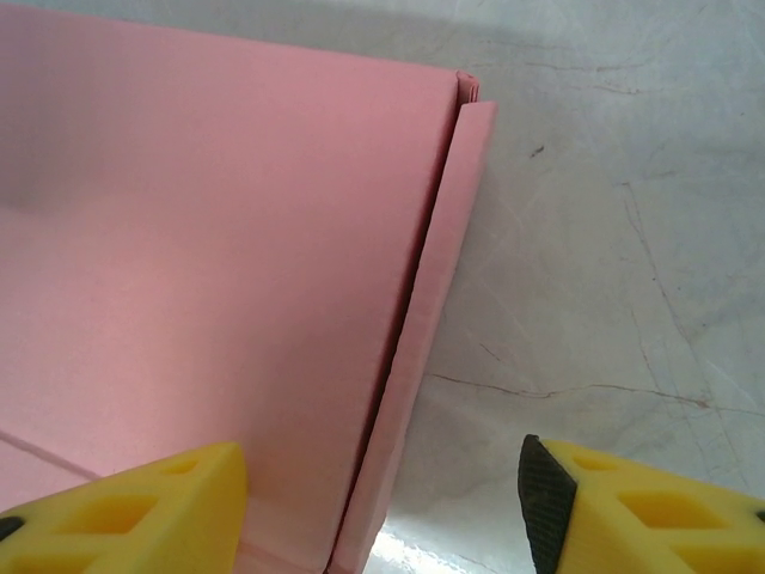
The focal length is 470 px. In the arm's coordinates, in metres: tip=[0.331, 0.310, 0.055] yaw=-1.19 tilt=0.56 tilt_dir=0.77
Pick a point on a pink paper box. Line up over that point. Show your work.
Pink paper box: at (234, 214)
Spot straight below the gripper: (384, 465)
Offset right in the picture ≈ -0.028 m
Offset up in the picture ≈ 0.051 m
Picture right, in the arm's axes = (cos(yaw), sin(yaw)) = (cos(-1.19), sin(-1.19)) = (0.372, -0.928)
Picture up, in the arm's axes = (-sin(yaw), cos(yaw)) = (0.928, 0.372)
Move = offset right · picture right + offset up · picture up = -0.028 · (0.372, -0.928) + 0.051 · (0.928, 0.372) = (0.037, 0.045) m
Goal = tip + move = (0.331, 0.310) + (0.037, 0.045) = (0.368, 0.355) m
Distance to move = √(0.037² + 0.045²) = 0.058 m
Lined up already (within 0.02 m)? 0.058 ≥ 0.02, so no
